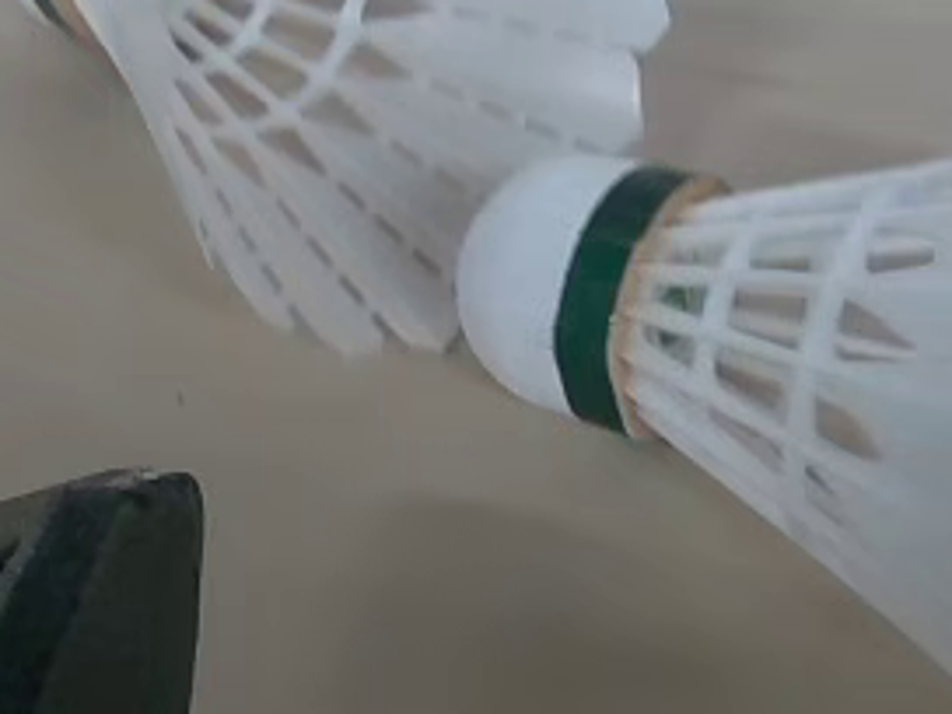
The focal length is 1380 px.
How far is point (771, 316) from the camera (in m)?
0.109
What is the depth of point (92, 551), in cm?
7.7
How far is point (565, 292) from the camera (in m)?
0.120
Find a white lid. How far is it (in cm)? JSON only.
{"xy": [519, 243], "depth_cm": 12.7}
